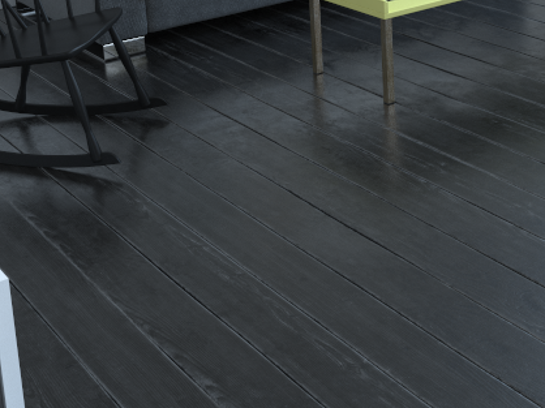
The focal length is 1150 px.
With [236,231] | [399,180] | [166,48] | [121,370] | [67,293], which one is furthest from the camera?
[166,48]

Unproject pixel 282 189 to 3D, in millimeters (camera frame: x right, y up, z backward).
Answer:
(28, 44, -3438)

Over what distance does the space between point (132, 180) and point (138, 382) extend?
3.51 ft

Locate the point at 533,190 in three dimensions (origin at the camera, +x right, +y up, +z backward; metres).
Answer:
(0.74, 0.04, -3.34)

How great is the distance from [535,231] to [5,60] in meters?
1.66

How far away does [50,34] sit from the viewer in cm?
375

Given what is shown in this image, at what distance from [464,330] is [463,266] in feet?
0.97

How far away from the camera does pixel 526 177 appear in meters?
3.42

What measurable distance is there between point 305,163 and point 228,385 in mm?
1166

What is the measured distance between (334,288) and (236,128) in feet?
3.66

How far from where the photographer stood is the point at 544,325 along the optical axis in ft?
8.92

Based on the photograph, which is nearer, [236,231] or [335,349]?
[335,349]

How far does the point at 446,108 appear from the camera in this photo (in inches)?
156

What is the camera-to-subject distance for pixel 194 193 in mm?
3443

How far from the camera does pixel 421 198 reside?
3.33 metres

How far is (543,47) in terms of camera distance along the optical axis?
449cm

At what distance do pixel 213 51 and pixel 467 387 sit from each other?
245 centimetres

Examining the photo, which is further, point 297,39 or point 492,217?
point 297,39

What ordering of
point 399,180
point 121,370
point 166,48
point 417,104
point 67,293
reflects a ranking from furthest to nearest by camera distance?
1. point 166,48
2. point 417,104
3. point 399,180
4. point 67,293
5. point 121,370

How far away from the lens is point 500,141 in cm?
367

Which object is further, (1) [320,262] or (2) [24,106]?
(2) [24,106]

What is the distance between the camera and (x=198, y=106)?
4.10 metres

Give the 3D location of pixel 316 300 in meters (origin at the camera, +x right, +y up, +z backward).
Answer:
(0.10, -0.22, -2.86)
